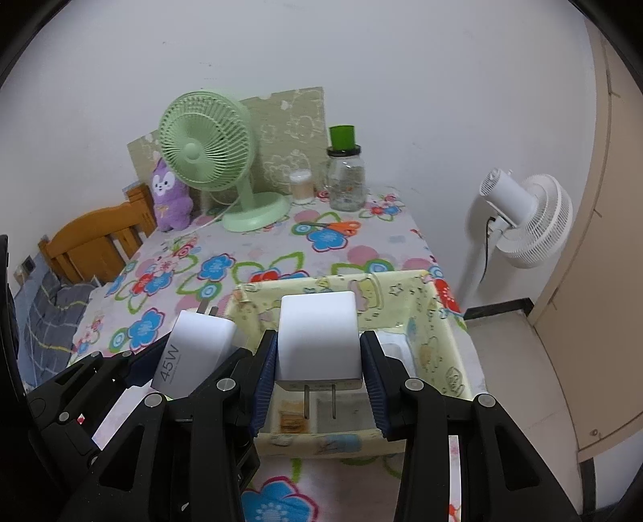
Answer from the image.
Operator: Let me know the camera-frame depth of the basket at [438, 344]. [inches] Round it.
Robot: roughly 7 inches
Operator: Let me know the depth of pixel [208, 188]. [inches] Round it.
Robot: roughly 18 inches
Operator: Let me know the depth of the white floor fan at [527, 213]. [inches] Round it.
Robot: roughly 18 inches
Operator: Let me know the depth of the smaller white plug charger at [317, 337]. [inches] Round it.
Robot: roughly 4 inches
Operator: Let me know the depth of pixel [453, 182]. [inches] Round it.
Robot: roughly 25 inches
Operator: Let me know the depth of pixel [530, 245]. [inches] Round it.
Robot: roughly 17 inches
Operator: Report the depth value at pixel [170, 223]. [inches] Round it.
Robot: roughly 23 inches
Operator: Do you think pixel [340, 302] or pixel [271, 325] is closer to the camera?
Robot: pixel [340, 302]
